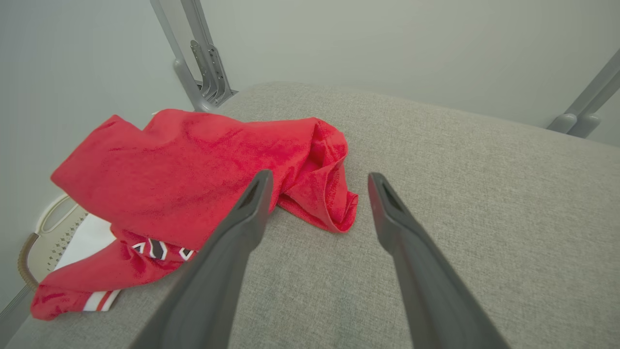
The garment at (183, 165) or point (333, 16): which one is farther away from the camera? point (333, 16)
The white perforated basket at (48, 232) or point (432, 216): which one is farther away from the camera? white perforated basket at (48, 232)
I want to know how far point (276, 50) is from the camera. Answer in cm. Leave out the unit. 65.4
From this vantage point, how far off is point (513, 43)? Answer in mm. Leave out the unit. 442
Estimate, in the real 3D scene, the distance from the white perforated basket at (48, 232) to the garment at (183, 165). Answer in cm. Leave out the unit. 52.6
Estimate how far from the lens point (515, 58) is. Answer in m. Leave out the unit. 0.459
